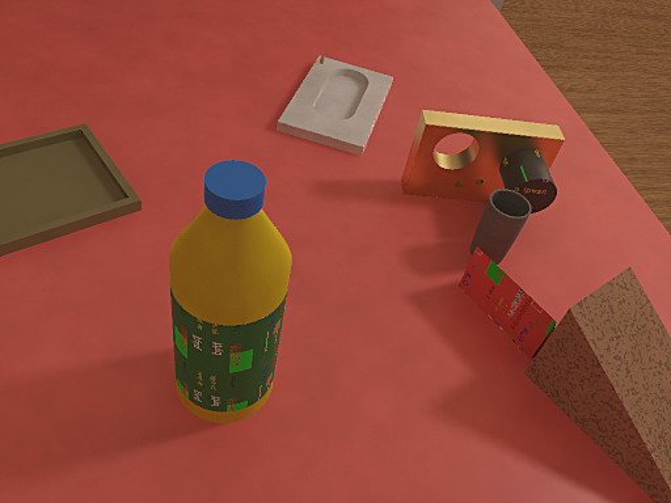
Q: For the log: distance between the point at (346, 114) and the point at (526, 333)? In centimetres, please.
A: 32.5cm
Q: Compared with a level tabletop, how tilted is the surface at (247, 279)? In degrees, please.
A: 61°
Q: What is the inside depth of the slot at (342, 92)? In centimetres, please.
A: 1.0cm
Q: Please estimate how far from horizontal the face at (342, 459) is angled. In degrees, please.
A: 0°
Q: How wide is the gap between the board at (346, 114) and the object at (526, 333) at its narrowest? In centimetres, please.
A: 18.1cm
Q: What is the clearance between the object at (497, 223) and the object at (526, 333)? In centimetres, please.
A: 1.7cm
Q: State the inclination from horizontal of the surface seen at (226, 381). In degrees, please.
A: 90°
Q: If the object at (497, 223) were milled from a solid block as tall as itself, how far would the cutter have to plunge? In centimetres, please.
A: 5.8cm
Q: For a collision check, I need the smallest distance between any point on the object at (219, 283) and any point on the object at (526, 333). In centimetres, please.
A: 18.4cm
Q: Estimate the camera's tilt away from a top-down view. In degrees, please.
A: 44°
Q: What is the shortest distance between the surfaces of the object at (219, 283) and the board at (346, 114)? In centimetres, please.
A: 26.1cm
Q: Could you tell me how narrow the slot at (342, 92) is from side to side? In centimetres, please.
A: 4.7cm
